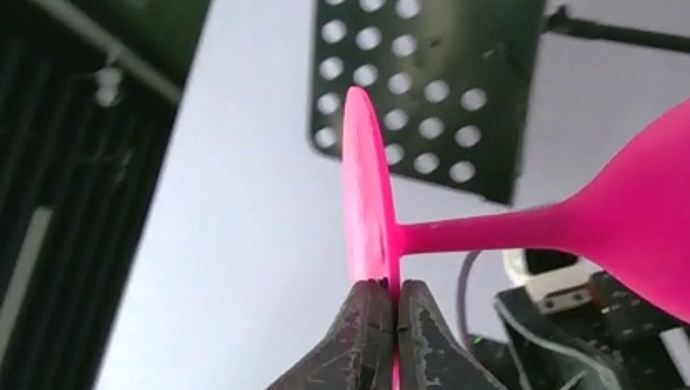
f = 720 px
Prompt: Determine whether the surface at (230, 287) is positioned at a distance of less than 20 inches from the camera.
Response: no

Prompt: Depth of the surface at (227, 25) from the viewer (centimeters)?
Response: Roughly 105.9 centimeters from the viewpoint.

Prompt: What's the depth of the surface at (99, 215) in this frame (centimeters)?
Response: Estimated at 286.3 centimeters.

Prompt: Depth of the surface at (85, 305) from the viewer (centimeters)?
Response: Estimated at 285.6 centimeters.

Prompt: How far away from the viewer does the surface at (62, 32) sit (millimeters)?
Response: Its depth is about 2426 millimeters.

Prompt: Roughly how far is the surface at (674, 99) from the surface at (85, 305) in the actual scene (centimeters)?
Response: Estimated: 246.7 centimeters.

